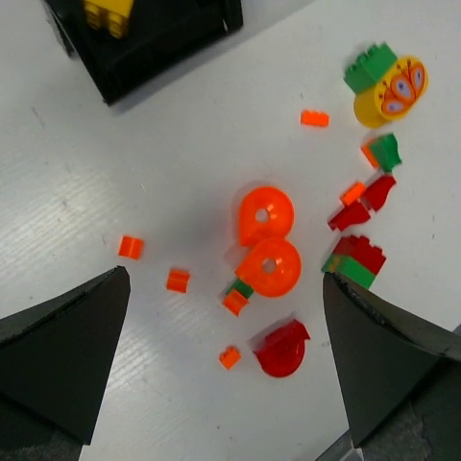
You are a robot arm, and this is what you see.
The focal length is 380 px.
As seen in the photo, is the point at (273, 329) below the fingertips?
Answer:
yes
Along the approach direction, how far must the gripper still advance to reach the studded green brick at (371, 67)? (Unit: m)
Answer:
0.227
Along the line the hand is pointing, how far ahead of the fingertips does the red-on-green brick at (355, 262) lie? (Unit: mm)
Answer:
101
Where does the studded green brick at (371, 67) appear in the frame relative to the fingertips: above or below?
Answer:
above
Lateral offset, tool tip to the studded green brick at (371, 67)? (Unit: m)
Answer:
right by 0.113
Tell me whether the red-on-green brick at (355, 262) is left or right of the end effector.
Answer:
right
